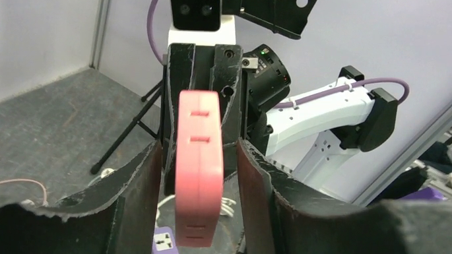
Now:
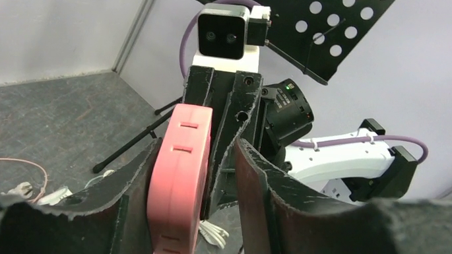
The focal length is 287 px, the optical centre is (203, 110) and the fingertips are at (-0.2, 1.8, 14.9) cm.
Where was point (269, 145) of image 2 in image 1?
[251, 112]
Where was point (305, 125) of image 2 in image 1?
[283, 88]
